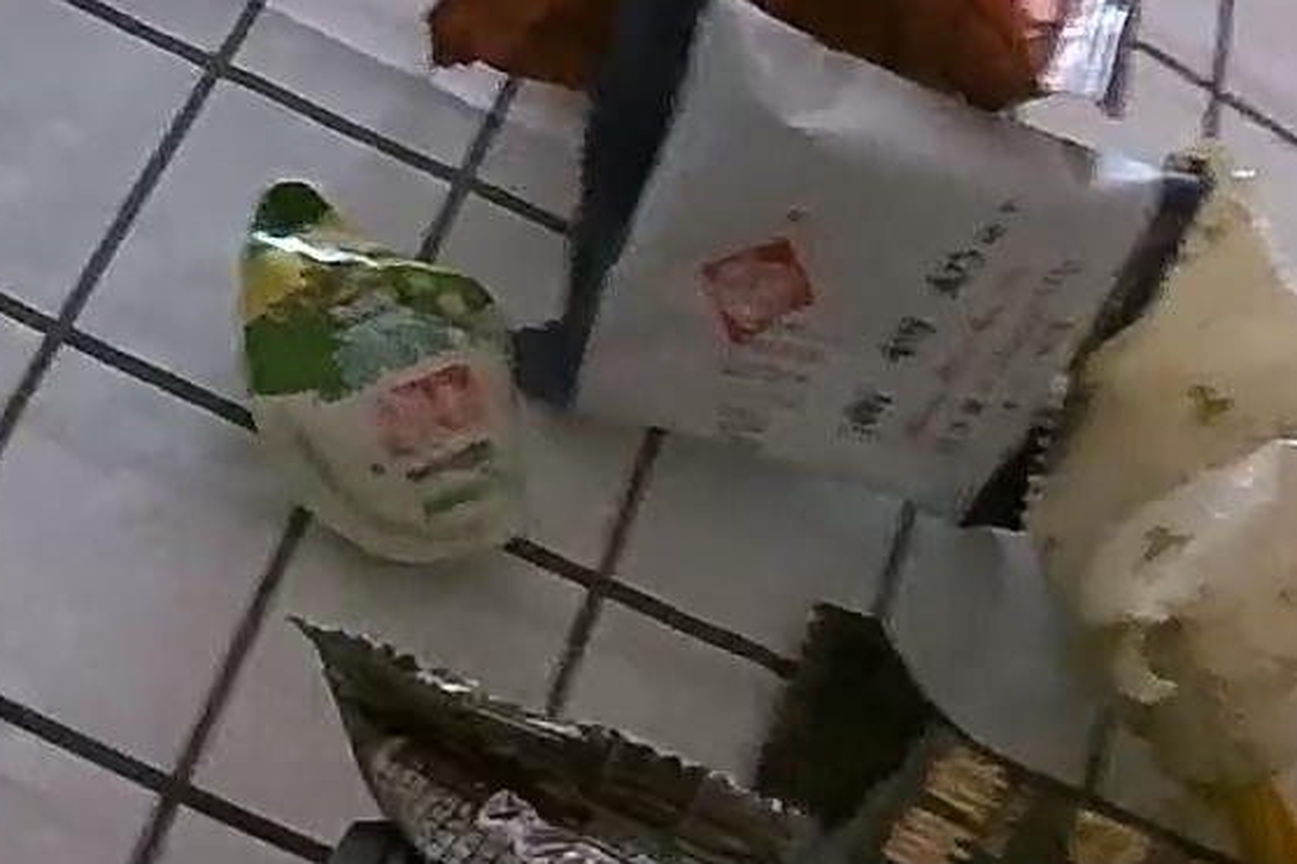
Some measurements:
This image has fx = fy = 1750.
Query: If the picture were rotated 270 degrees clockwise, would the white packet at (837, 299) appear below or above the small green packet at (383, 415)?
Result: above
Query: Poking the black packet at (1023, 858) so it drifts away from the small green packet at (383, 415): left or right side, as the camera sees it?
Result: left
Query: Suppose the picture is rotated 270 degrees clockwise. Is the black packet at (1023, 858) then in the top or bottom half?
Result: top
